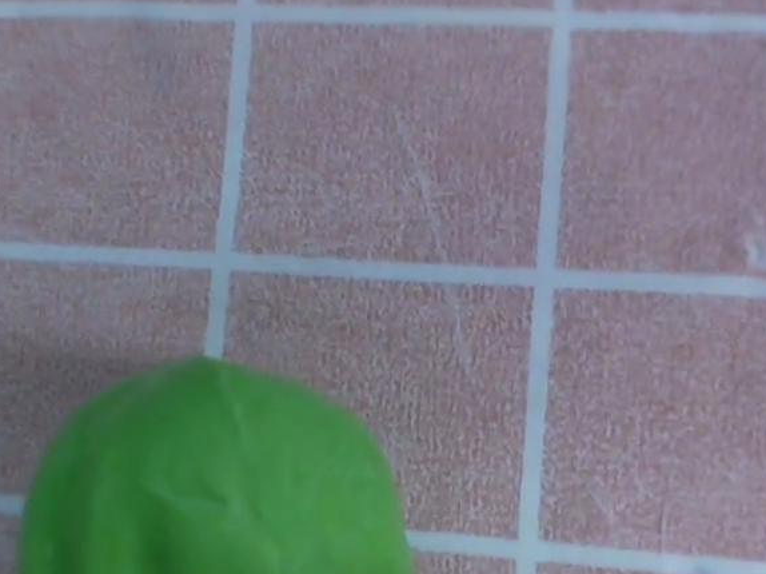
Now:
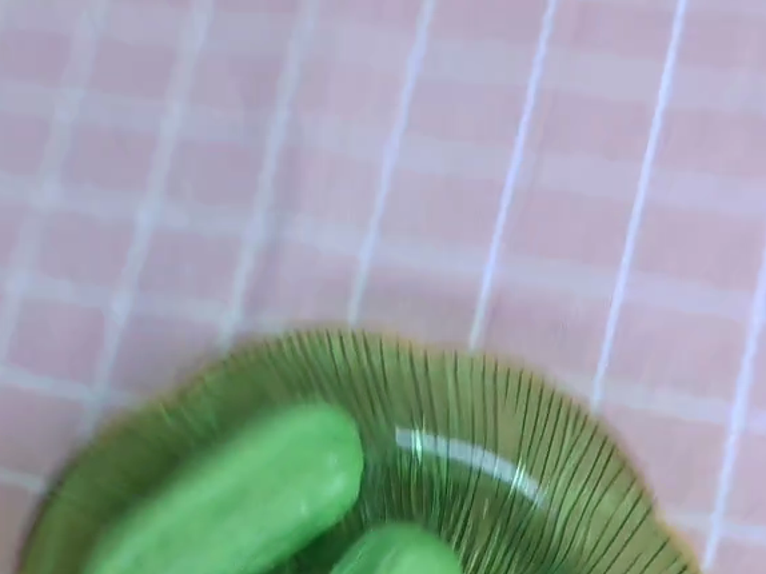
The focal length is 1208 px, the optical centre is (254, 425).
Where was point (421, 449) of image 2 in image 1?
out of view
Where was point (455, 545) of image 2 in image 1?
out of view
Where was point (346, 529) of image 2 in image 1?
out of view
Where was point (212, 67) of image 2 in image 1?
out of view
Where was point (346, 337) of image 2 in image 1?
out of view
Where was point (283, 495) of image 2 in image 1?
out of view
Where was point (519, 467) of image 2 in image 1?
out of view
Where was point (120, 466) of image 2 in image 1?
out of view
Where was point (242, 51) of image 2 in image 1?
out of view
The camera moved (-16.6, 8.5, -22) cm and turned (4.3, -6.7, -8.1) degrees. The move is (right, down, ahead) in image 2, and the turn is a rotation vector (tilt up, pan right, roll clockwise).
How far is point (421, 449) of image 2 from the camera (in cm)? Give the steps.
In image 1: out of view, so can't triangulate
Depth by eye ≈ 39.2 cm
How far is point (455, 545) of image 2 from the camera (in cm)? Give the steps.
In image 1: out of view, so can't triangulate
Depth by eye ≈ 39.1 cm
